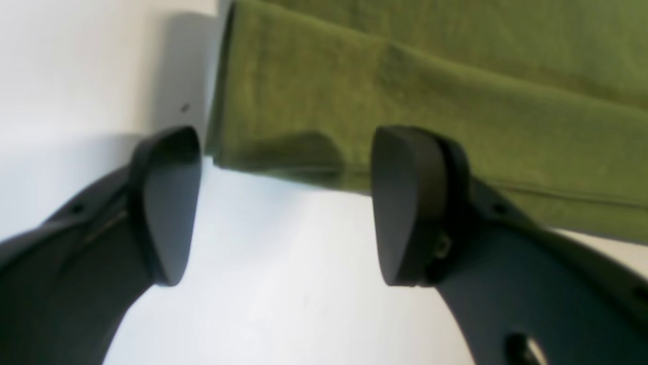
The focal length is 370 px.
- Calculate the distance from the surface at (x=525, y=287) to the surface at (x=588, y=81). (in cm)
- about 16.0 cm
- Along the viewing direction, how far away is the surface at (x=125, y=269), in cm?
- about 7.7 cm
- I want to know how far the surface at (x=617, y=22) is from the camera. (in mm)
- about 191 mm
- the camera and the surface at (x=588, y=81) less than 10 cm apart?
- nope
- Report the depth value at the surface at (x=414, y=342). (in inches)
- about 6.1 in
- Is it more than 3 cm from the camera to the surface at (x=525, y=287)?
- yep
